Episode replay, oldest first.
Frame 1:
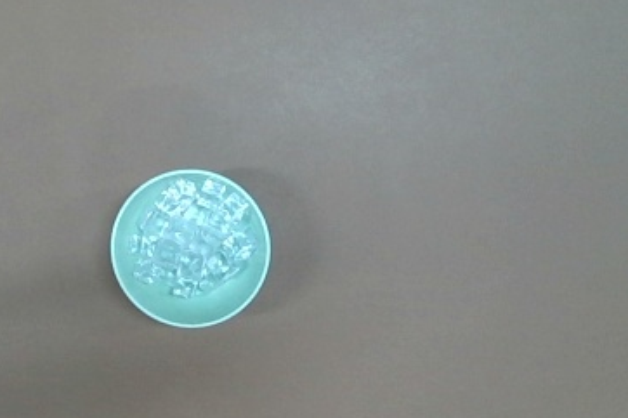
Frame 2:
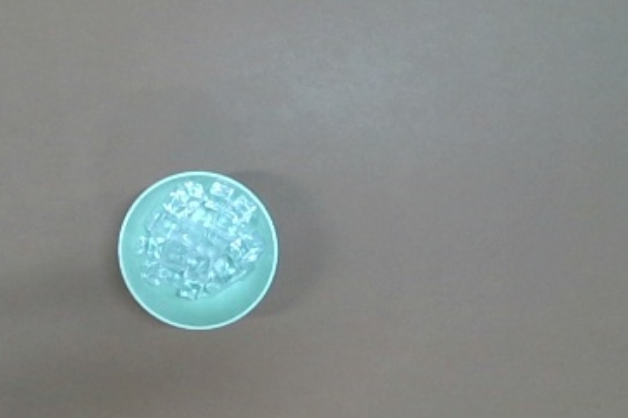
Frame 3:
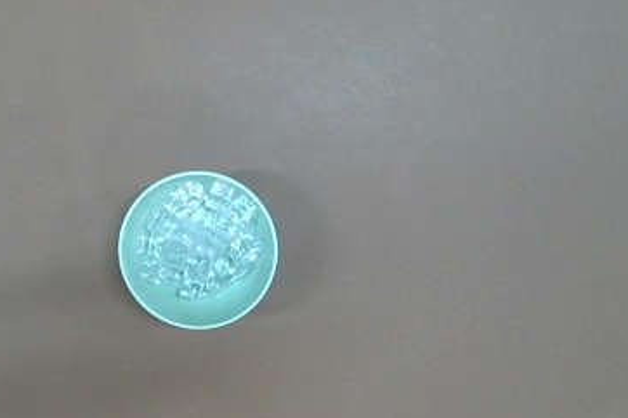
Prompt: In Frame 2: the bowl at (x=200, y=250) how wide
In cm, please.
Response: 13.7 centimeters

